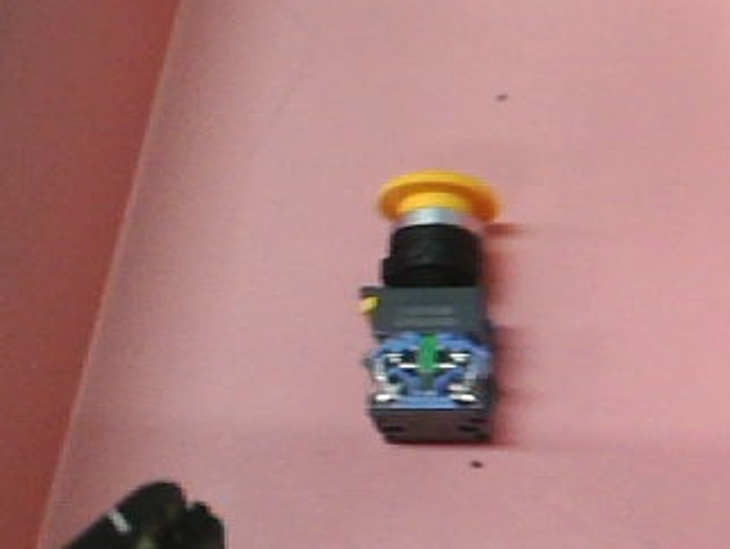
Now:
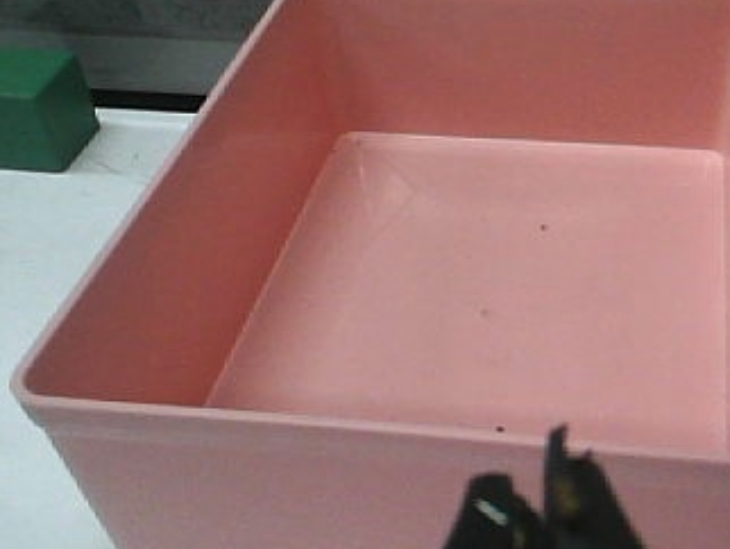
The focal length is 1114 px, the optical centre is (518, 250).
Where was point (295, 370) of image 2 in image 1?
[180, 371]
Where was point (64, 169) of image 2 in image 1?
out of view
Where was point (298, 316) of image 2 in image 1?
[173, 276]
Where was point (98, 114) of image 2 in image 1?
out of view
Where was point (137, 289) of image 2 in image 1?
out of view
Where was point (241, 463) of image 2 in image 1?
out of view
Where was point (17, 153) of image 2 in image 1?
out of view
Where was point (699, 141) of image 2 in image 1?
out of view
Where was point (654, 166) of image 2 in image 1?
out of view
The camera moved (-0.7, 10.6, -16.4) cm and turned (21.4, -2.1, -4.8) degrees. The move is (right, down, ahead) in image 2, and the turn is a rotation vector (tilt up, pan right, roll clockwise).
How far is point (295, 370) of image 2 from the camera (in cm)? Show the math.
In image 1: (180, 371)
Lens distortion: small
With the camera's turn undone = (180, 371) rotated by (-21.4, 2.1, 4.8) degrees = (160, 795)
Disparity in y = 795 - 370 = 425 px
Pixels from centre = 795 - 250 = 545 px
Depth = (focal length * move down - pixels from centre * move ahead) / disparity = (1114 * 10.6 - 545 * (-16.4)) / 425 = (11808.4 - (-8938)) / 425 = 20746.4 / 425 = 48.8 cm
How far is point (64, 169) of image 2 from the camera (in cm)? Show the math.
In image 1: out of view, so can't triangulate
Estimated depth: about 62.0 cm
